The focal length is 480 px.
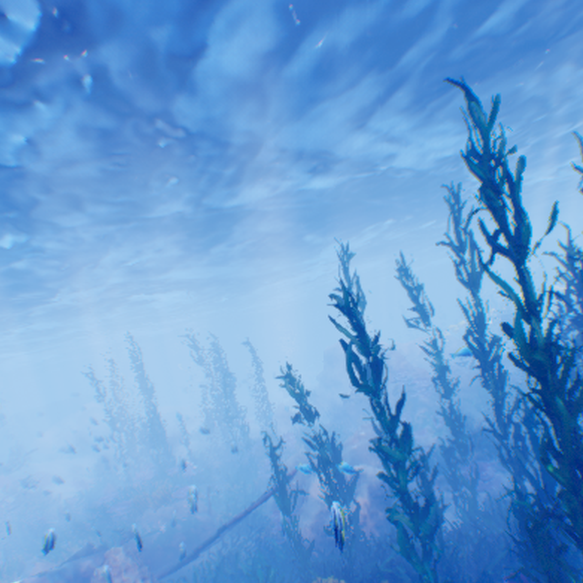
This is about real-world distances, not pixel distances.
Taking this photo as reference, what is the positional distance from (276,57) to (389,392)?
18744 millimetres

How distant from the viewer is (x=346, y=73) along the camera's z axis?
42.8 feet

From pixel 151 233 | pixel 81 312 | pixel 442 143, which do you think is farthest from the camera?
pixel 81 312

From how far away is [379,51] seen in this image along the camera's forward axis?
1239 centimetres

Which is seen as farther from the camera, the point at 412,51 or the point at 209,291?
the point at 209,291

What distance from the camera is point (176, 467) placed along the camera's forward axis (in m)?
25.0

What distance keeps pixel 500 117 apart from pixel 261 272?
24436mm

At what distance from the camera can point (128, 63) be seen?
10.6 metres

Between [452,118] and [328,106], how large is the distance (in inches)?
227

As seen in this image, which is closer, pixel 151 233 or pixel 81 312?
pixel 151 233

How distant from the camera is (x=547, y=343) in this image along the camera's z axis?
224 inches

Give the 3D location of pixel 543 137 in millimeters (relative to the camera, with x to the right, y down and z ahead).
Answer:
(12023, -7144, 22816)

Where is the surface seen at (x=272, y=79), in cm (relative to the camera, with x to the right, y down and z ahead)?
(-41, -513, 1249)

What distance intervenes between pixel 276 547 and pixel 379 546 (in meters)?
4.41

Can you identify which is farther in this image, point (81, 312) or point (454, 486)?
point (81, 312)

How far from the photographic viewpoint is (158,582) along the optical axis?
1259 cm

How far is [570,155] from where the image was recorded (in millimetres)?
27508

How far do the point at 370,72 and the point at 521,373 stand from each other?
15863 millimetres

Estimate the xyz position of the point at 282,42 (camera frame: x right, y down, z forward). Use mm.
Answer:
(-135, -5358, 11150)

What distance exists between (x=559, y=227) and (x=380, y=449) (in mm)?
70622

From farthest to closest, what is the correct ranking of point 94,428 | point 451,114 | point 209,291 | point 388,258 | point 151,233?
point 388,258
point 94,428
point 209,291
point 151,233
point 451,114

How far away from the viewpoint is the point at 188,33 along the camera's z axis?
10.2 metres

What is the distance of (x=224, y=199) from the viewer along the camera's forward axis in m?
20.2
